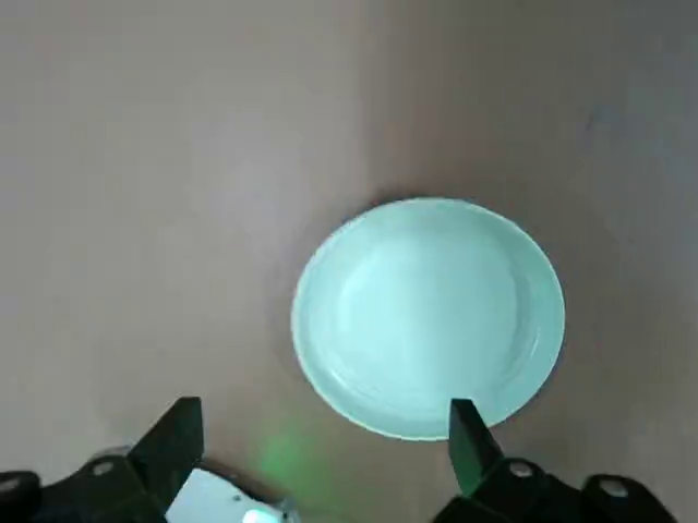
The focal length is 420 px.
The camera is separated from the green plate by 32.1 centimeters.
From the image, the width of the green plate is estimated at 19.4 centimeters.
